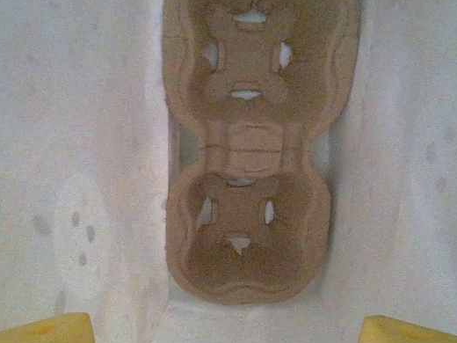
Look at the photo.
Right or left: which way to slide the gripper toward the brown pulp cup carrier at (253, 164)?
right
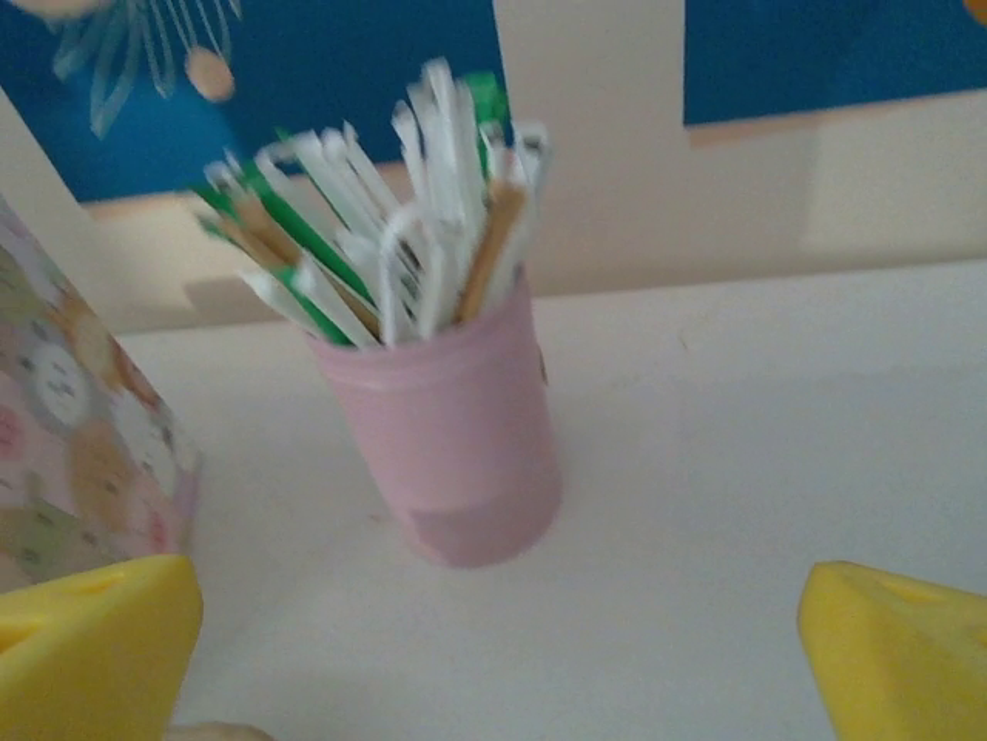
Right or left: which way to slide the gripper toward the box at (101, 463)?
left
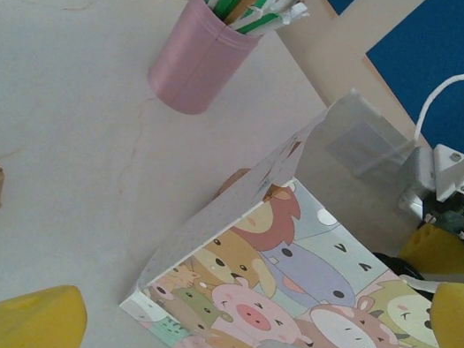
Right or left: which way to slide the gripper toward the pink cup at (202, 53)?
left
